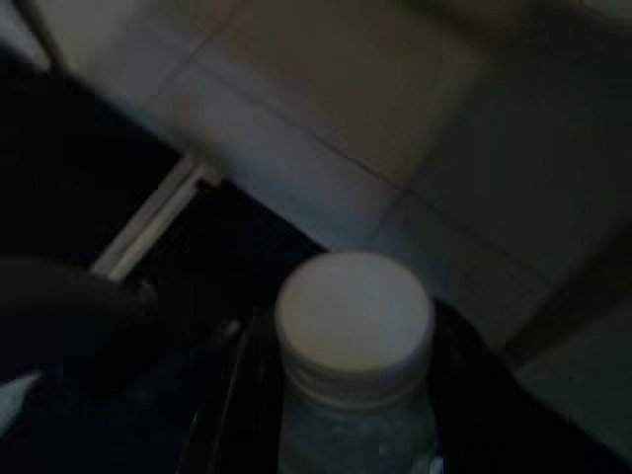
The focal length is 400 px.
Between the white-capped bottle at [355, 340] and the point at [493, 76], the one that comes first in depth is the white-capped bottle at [355, 340].
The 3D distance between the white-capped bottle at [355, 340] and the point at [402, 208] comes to 69 centimetres.
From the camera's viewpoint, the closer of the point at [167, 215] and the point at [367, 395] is the point at [367, 395].
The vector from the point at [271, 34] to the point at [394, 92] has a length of 31 centimetres.
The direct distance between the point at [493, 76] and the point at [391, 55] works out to 22 centimetres.
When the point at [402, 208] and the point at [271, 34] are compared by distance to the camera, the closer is the point at [402, 208].
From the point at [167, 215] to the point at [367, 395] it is 76 centimetres.
